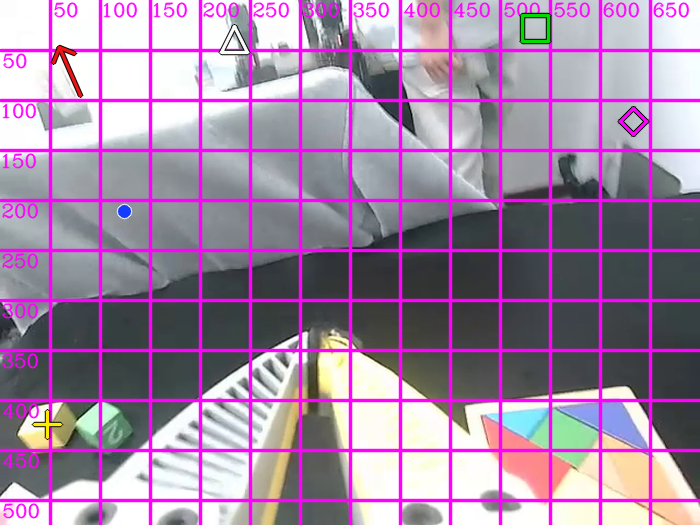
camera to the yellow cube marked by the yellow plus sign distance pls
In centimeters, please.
46.6

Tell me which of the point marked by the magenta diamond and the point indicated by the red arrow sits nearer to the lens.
point marked by the magenta diamond

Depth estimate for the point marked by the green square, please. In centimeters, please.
171.2

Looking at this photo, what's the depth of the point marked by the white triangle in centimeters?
194.3

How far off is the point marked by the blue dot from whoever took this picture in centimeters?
59.4

